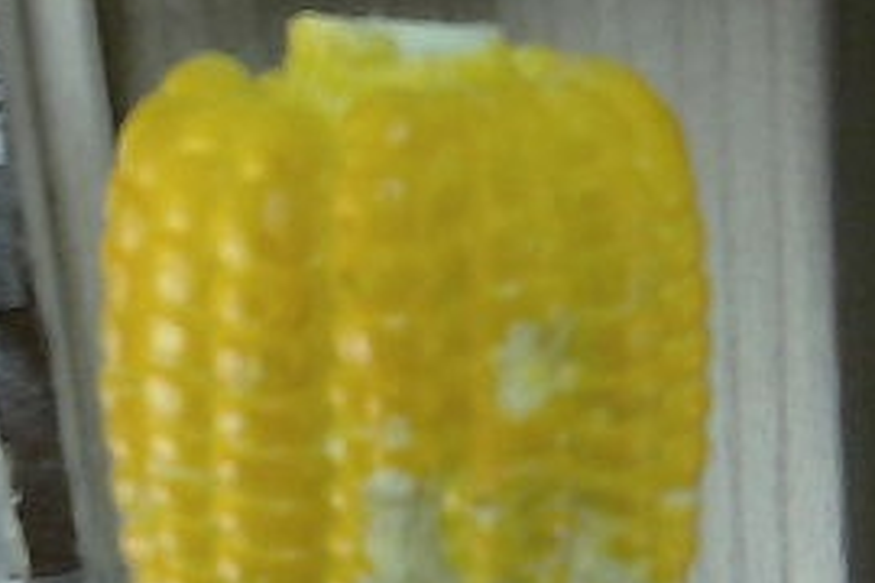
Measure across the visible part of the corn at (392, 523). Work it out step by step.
Actual span ~ 4.6 cm
Endpoints: (121, 523), (691, 523)
Apparent span = 691 - 121 = 570 px
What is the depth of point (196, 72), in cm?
12.3
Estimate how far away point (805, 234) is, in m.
0.250
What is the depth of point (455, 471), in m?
0.112
